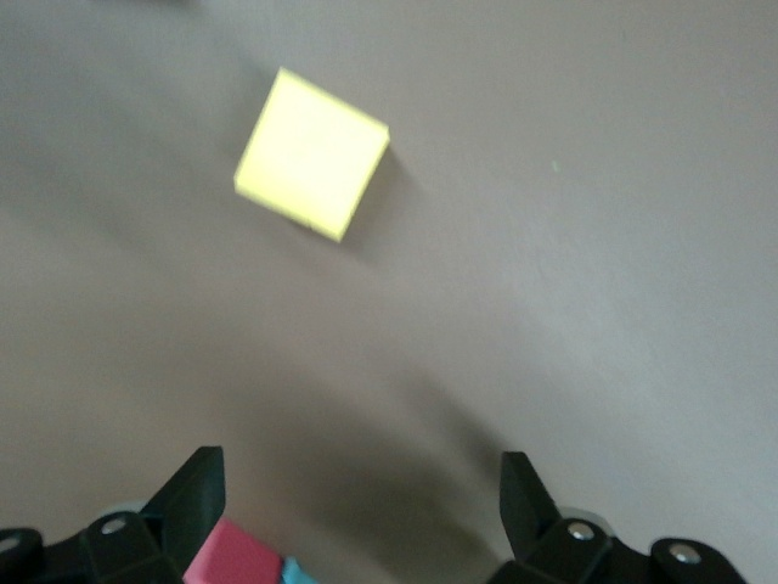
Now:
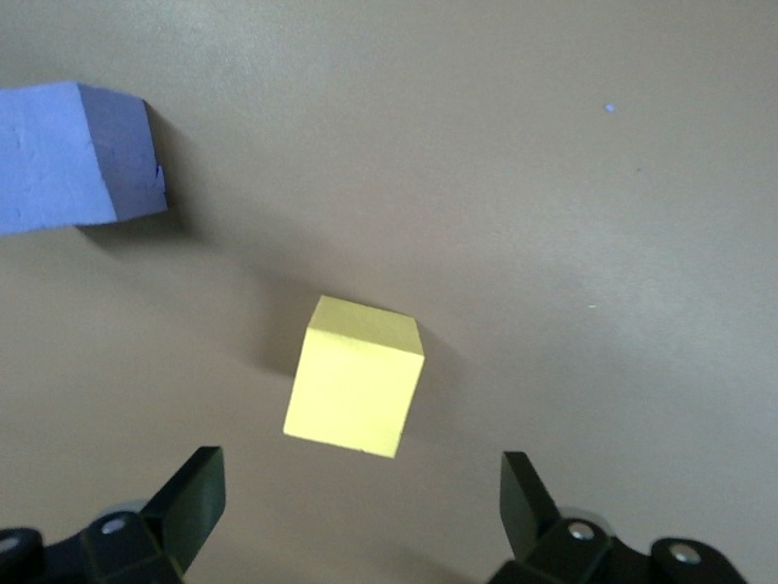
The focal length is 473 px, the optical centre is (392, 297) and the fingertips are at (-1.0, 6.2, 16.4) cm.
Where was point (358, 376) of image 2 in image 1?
[320, 137]
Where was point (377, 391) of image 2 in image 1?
[336, 159]
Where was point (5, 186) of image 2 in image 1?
out of view
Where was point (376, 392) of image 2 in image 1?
[334, 160]
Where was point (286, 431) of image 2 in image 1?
[237, 185]
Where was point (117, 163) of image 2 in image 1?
out of view
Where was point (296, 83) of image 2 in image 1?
out of view
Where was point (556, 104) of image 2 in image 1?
out of view
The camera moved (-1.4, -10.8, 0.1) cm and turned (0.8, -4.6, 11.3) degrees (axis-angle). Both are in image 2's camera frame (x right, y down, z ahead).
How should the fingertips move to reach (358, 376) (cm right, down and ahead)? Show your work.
Same point in image 1: (320, 137)
Lens distortion: small
Without the rotation = (320, 137) rotated by (-0.8, 4.6, -11.3) degrees = (330, 159)
Parallax in y = 159 - 376 = -217 px
Pixels from centre = 159 - 297 = -138 px
Depth = (focal length × move down - pixels from centre × move ahead) / parallax = (473 × (-10.8) - (-138) × 0.1) / (-217) = (-5108.4 - (-13.8)) / (-217) = -5094.6 / (-217) = 23.5 cm
Right of the camera = (x - centre x) × depth / focal length = (358 - 392) × 23.5 / 473 = -1.7 cm
Down from the camera = (y - centre y) × depth / focal length = (376 - 297) × 23.5 / 473 = 3.9 cm
Offset = (right, down, depth) - fingertips = (-1.7, 3.9, 23.5) - (-1.0, 6.2, 16.4) = (-0.7, -2.3, 7.1) cm
Between the fingers? no
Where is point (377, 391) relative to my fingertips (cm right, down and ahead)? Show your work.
Same point in image 1: (336, 159)
Lens distortion: small
Without the rotation = (336, 159) rotated by (-0.8, 4.6, -11.3) degrees = (349, 177)
Parallax in y = 177 - 391 = -214 px
Pixels from centre = 177 - 297 = -120 px
Depth = (focal length × move down - pixels from centre × move ahead) / parallax = (473 × (-10.8) - (-120) × 0.1) / (-214) = (-5108.4 - (-12)) / (-214) = -5096.4 / (-214) = 23.8 cm
Right of the camera = (x - centre x) × depth / focal length = (377 - 392) × 23.8 / 473 = -0.8 cm
Down from the camera = (y - centre y) × depth / focal length = (391 - 297) × 23.8 / 473 = 4.7 cm
Offset = (right, down, depth) - fingertips = (-0.8, 4.7, 23.8) - (-1.0, 6.2, 16.4) = (0.2, -1.5, 7.4) cm
Between the fingers? no
